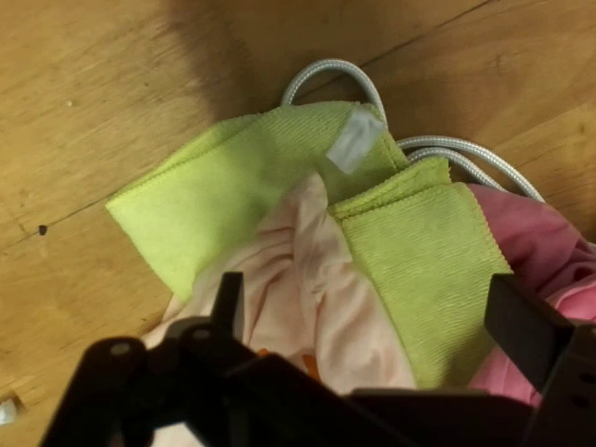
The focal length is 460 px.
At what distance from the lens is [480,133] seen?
27.0cm

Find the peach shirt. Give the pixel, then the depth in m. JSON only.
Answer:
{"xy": [311, 310], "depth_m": 0.215}

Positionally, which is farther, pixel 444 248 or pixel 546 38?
pixel 546 38

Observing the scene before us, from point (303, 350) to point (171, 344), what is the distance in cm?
12.3

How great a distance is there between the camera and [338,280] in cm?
21.1

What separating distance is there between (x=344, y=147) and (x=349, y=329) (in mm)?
94

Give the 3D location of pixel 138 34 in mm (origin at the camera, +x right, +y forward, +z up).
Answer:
(-87, 245, 103)

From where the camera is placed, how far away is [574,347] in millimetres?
108

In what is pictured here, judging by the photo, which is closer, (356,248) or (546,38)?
(356,248)

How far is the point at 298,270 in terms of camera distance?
21.7 centimetres

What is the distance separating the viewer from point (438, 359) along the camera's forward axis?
0.782 ft

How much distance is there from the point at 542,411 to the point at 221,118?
8.62 inches

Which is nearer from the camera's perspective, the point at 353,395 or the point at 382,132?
the point at 353,395

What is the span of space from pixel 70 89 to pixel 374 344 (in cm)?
21.2

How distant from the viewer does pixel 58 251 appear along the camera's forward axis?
27.3 cm

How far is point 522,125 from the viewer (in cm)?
27.0

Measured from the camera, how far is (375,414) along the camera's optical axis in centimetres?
8.8

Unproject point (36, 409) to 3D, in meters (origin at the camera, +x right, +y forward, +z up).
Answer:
(-0.177, 0.301, -0.126)
